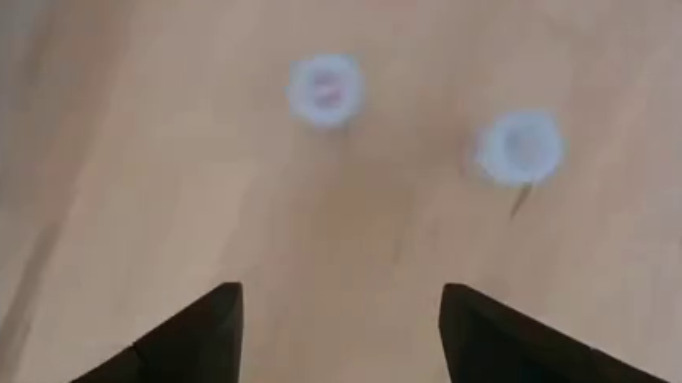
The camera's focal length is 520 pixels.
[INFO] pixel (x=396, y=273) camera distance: 30 cm
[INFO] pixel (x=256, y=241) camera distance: 30 cm
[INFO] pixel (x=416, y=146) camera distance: 29 cm
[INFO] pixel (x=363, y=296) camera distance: 30 cm
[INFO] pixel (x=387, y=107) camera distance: 29 cm
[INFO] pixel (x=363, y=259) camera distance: 30 cm
